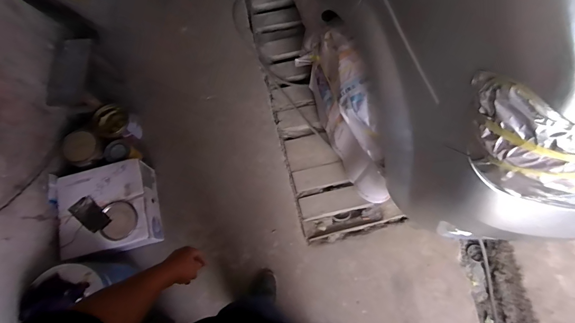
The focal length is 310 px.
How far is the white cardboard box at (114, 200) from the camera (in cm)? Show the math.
Opposite edges: (57, 216), (158, 197)
Physical span ≈ 41.5 cm
Span in the image = √((158 - 57)² + (216 - 197)²) = 103 px
Distance from the camera = focal length × physical span / span in the image = 310 × 41.5 / 103 = 124.9 cm
